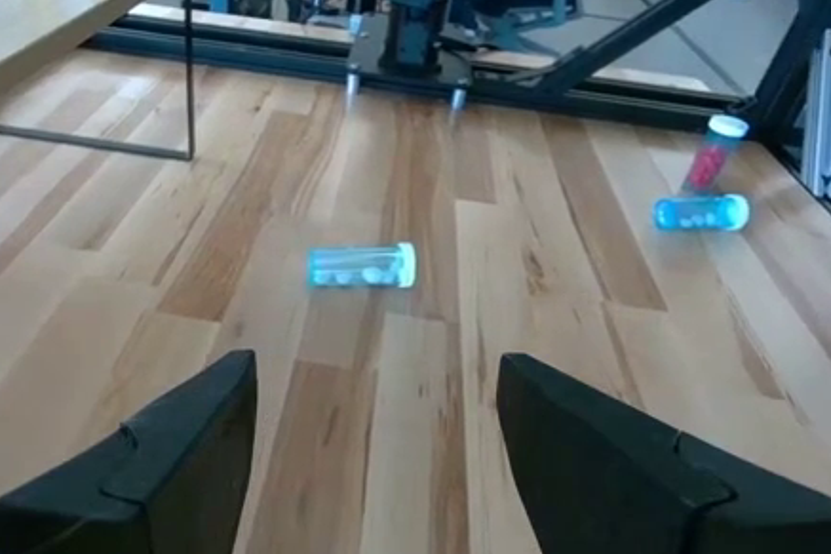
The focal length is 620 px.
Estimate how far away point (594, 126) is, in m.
0.607
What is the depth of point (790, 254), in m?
0.450
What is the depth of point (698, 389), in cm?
33.1
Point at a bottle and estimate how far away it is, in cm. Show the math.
Position in the image: (681, 212)
Endpoints: (655, 212), (748, 212)
Size in the image = 748 - 655 = 93 px
Physical size ≈ 6.8 cm
Distance = focal length × physical size / size in the image = 620 × 6.8 / 93 = 45.3 cm
